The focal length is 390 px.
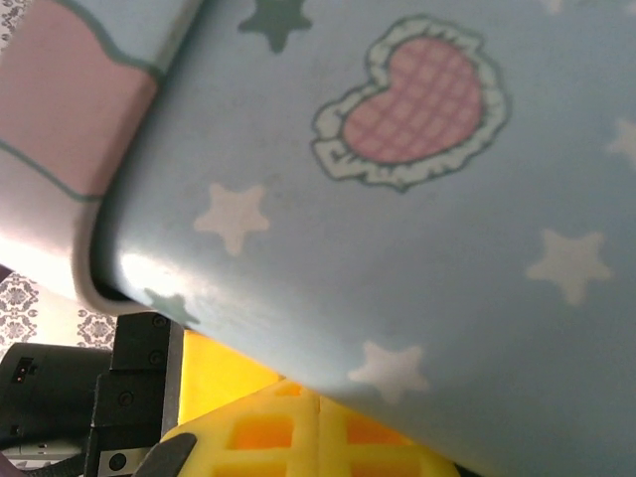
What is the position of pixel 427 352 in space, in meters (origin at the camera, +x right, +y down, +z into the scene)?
(0.015, 0.015, 0.054)

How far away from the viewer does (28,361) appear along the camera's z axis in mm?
199

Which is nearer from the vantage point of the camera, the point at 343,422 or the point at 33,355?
the point at 343,422

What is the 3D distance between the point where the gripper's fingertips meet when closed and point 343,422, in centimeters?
2.6

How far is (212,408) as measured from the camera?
0.104m

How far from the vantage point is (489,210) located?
53 millimetres

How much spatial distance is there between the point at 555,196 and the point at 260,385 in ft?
0.275

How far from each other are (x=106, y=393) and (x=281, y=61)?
0.148m

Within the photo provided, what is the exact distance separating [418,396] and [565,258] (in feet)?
0.090

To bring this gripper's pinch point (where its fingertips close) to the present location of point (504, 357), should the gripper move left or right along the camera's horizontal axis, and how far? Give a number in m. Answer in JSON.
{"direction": "right", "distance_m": 0.024}

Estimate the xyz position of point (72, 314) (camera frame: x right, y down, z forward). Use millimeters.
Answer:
(-448, 131, 705)

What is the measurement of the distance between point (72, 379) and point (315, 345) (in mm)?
198

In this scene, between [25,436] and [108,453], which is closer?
[108,453]

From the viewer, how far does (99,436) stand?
0.487 ft

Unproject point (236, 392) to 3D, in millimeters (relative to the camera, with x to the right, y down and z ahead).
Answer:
(-22, 41, 106)

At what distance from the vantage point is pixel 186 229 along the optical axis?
0.199 ft

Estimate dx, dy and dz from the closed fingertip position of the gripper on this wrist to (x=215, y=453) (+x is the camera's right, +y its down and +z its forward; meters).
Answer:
(-0.016, -0.003, -0.034)

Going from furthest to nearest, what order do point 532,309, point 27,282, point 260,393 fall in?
point 27,282 > point 260,393 > point 532,309

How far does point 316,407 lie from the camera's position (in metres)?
0.071

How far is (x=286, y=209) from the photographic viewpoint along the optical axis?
2.29 inches

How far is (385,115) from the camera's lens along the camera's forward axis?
57mm

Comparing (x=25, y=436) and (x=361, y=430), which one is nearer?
(x=361, y=430)

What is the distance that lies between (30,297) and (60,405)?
62.3cm

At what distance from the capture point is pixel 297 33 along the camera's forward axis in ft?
0.198

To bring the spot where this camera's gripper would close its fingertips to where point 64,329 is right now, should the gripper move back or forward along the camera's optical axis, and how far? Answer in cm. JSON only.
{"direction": "forward", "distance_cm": 60.8}

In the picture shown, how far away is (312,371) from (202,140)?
0.040 m

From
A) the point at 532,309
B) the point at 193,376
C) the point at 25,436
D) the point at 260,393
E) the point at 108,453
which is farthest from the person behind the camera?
the point at 25,436
